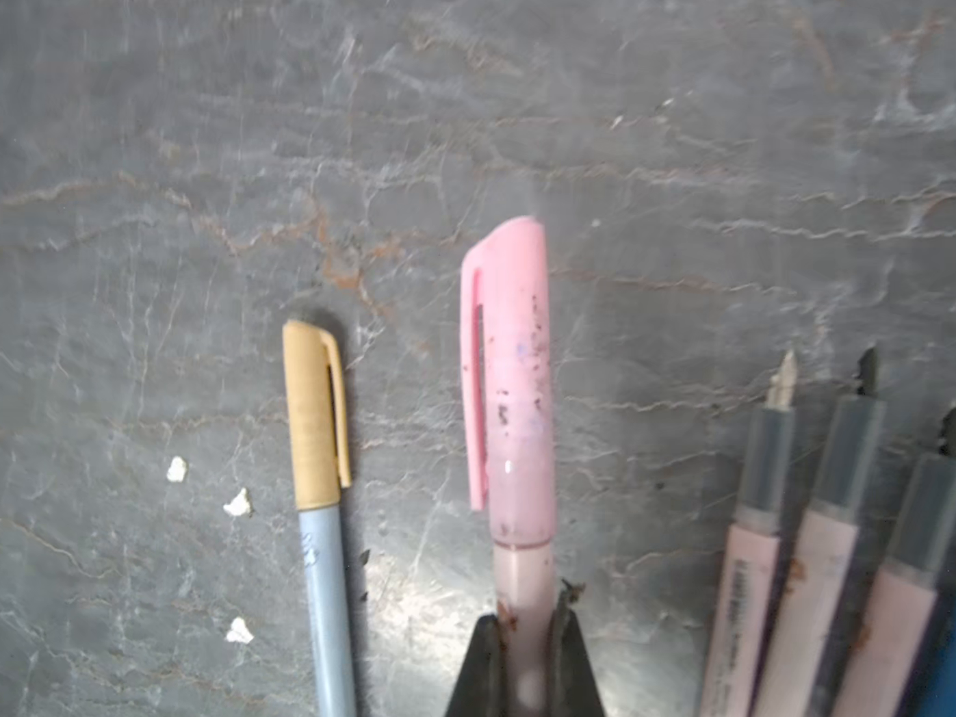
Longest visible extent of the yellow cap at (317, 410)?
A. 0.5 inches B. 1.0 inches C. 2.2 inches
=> C
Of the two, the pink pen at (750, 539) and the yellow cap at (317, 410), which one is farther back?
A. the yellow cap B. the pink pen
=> A
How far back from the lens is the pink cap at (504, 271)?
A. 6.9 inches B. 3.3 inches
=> B
